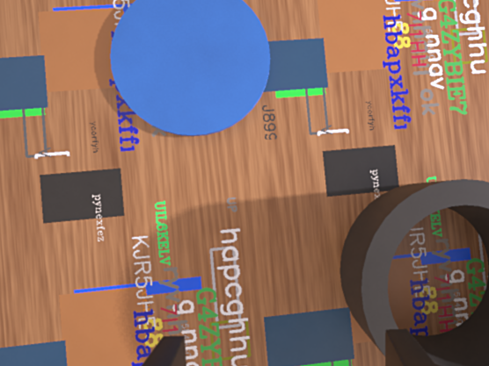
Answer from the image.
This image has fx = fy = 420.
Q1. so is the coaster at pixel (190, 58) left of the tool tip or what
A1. yes

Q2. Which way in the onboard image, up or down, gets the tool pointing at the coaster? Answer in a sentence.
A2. It's up.

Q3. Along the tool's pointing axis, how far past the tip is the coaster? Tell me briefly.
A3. Roughly 10.5 cm.

